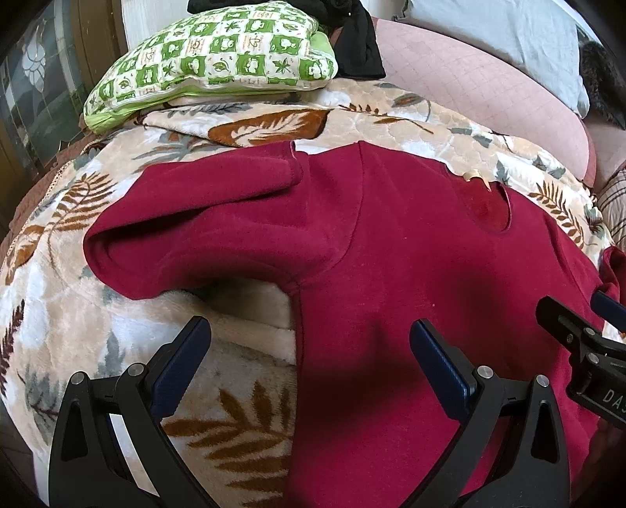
What distance separates point x=189, y=249 from the camera? 0.129 m
What depth would a depth sensor at the camera report for point x=292, y=170? 0.152 m
Give the 3D distance separating point x=189, y=249 and point x=408, y=306. 0.143 m
Report the depth value at point x=240, y=410. 0.117 m
